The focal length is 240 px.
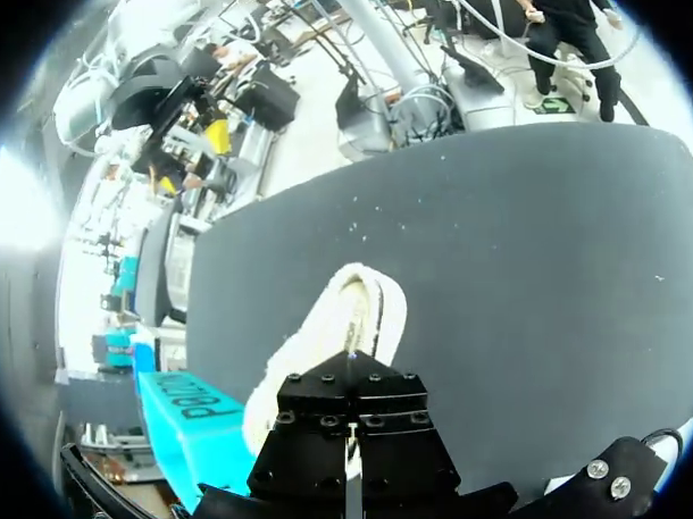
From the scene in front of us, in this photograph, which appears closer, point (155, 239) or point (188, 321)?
point (188, 321)

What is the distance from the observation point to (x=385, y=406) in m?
0.068

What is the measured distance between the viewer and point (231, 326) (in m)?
0.410

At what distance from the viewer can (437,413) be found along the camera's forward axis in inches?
7.53

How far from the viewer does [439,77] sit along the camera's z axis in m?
0.795

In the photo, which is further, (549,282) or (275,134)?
(275,134)

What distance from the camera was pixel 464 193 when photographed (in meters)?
0.230

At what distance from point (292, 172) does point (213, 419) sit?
166.1cm

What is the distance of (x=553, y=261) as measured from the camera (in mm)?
163

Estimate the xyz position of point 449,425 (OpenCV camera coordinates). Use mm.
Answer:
(102, 164, 181)

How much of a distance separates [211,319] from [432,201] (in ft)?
1.605

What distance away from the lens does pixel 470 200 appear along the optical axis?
0.736ft

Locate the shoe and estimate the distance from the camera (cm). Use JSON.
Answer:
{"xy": [356, 312], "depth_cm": 23.2}

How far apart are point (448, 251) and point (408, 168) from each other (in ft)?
0.385

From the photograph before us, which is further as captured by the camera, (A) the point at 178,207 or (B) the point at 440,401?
(A) the point at 178,207

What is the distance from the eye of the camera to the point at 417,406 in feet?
0.218

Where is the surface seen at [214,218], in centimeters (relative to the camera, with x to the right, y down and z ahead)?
(-134.0, -42.3, 215.3)

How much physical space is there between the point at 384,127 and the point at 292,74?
8.097ft
